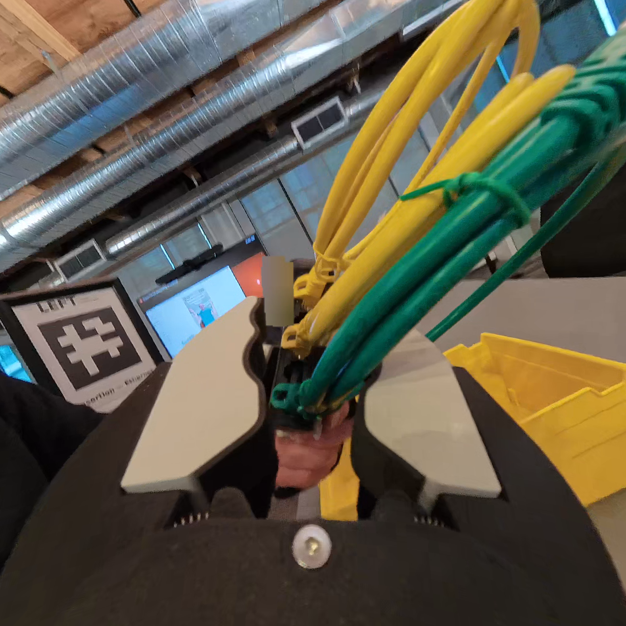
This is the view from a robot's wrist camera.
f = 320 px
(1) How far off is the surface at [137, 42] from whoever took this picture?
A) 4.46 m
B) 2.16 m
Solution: B)
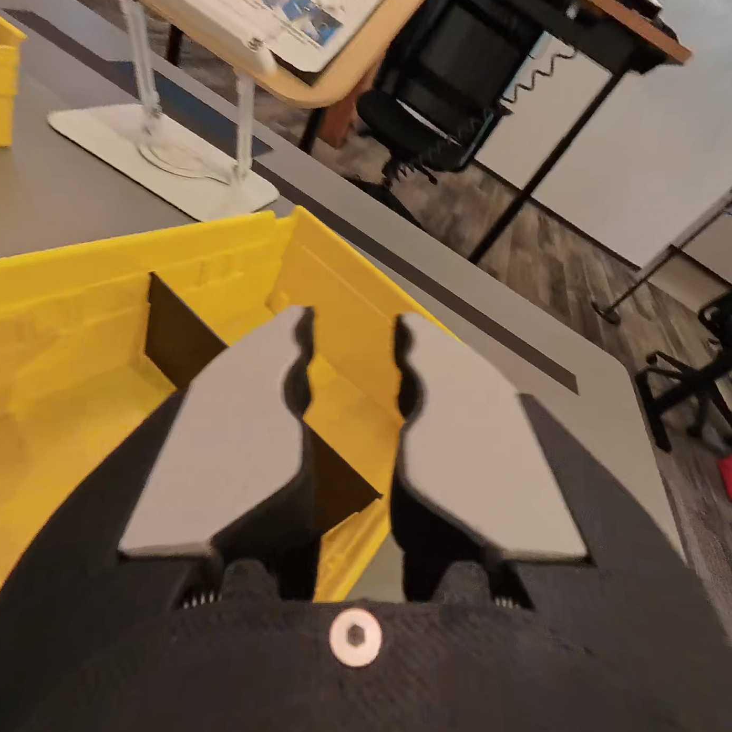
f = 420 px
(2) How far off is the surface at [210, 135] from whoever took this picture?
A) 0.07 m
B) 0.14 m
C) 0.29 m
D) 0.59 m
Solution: D)
